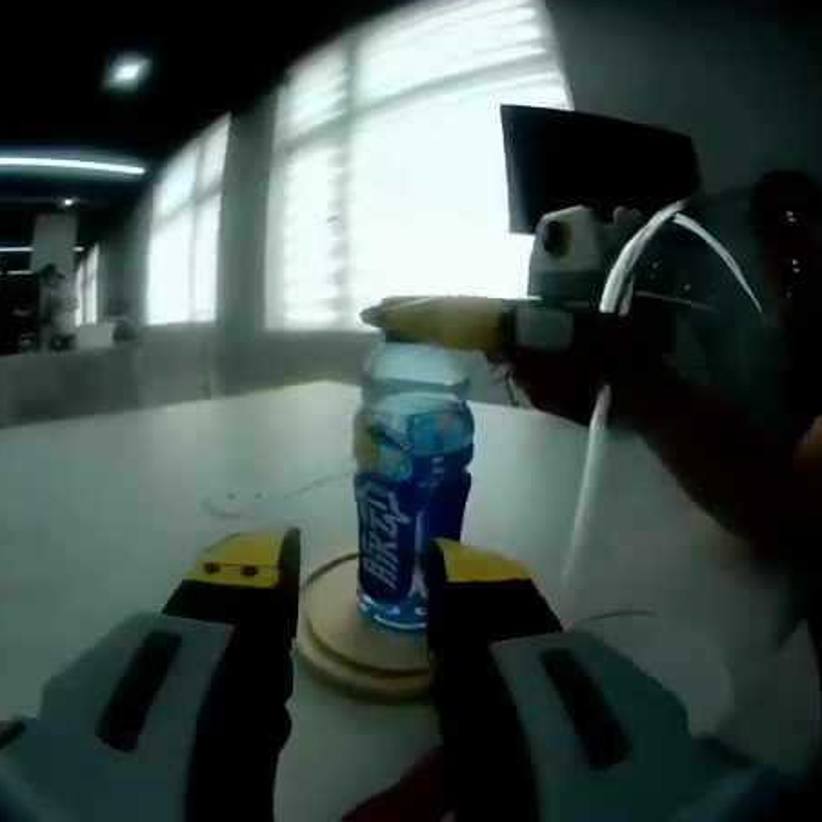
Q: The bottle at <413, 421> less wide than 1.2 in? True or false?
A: False
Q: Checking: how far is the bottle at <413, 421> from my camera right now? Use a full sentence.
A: In this image, the depth of the bottle at <413, 421> is roughly 19.2 cm.
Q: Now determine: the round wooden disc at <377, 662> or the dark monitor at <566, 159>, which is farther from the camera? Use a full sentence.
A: When the round wooden disc at <377, 662> and the dark monitor at <566, 159> are compared by camera distance, the farther is the dark monitor.
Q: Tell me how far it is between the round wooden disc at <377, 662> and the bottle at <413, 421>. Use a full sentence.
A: The round wooden disc at <377, 662> and the bottle at <413, 421> are 15.4 cm apart.
